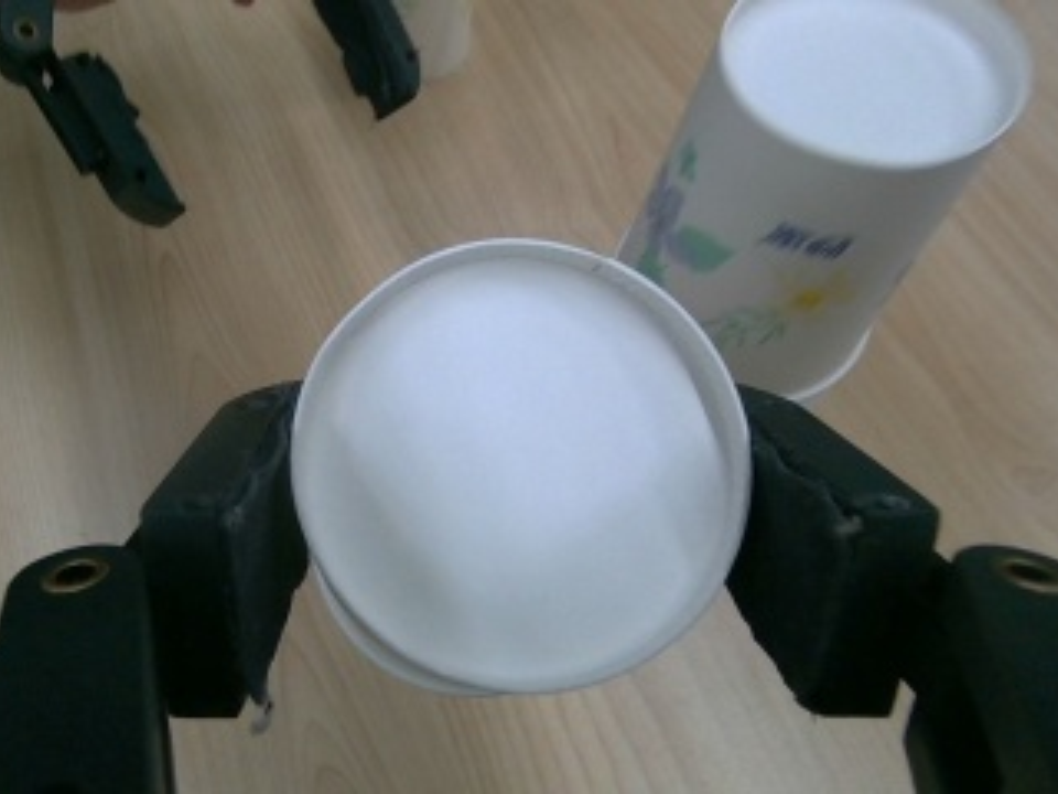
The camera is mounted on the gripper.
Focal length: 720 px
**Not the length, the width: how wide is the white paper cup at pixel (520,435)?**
approx. 2.1 in

